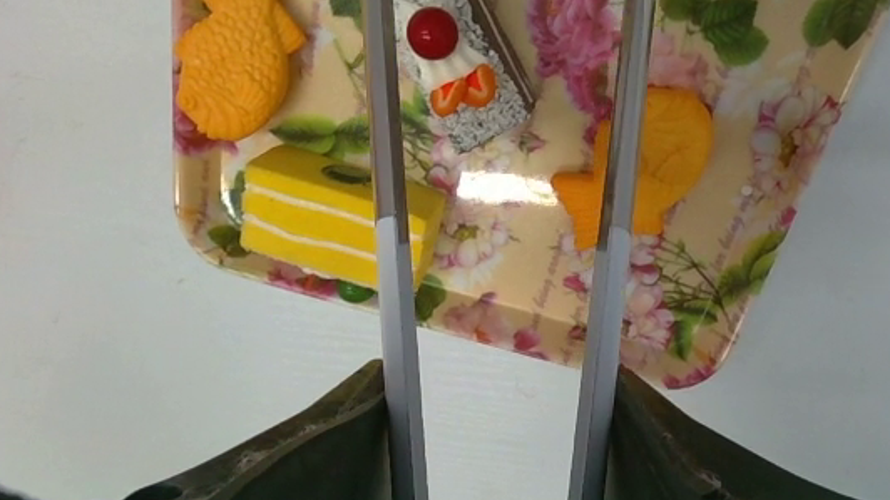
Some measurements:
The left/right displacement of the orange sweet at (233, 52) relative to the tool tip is 8.7 cm to the left.
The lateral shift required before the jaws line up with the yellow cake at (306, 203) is 6.6 cm to the left.
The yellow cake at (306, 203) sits 22.0 cm from the camera.
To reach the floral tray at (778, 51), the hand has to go right.
